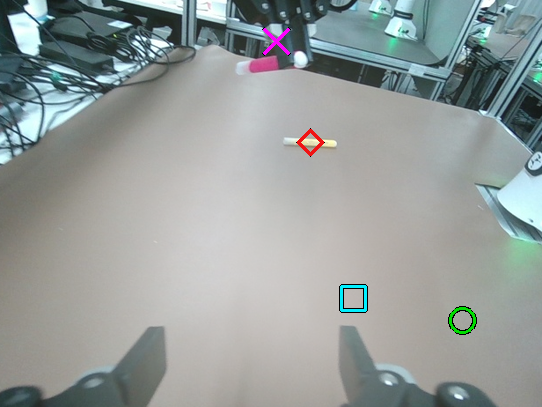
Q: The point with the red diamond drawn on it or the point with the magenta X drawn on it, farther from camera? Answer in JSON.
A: {"value": "point with the red diamond drawn on it"}
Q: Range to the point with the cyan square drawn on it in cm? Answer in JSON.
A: {"value_cm": 44.9}
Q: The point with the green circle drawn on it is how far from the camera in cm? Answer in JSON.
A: {"value_cm": 44.9}
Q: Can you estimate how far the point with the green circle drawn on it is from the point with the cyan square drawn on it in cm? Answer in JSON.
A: {"value_cm": 15.1}
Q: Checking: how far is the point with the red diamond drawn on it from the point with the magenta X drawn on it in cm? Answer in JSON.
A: {"value_cm": 37.2}
